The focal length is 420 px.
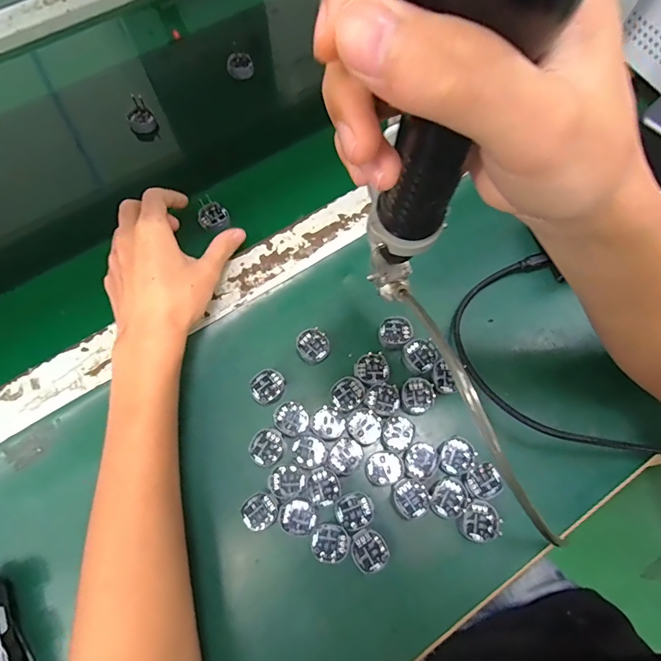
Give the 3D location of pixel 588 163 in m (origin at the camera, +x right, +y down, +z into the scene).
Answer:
(0.074, -0.048, 0.121)

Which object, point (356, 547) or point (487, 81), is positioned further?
point (356, 547)

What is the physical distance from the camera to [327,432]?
13.08 inches

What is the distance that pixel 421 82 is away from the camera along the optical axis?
98 mm

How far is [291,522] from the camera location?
0.31 m

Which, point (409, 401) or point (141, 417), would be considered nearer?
point (141, 417)

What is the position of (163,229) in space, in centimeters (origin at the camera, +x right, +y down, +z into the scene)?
(-13.1, -7.9, 33.1)

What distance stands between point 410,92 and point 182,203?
334 millimetres

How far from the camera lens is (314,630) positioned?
0.30 meters

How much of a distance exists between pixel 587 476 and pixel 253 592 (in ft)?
0.87

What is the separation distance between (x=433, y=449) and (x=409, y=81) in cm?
28.2

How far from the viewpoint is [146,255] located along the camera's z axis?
0.32 metres

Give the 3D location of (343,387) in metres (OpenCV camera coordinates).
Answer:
(0.011, 0.047, 0.345)

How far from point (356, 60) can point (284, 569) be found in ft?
1.03

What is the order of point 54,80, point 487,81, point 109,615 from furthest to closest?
point 54,80 > point 109,615 > point 487,81

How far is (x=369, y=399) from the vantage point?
342mm

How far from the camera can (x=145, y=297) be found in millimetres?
309

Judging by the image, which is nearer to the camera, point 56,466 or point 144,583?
point 144,583

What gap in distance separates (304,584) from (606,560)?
1.05 m

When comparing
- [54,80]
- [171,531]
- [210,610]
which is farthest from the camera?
[54,80]

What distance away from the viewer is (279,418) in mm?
336

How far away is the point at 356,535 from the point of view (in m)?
0.31
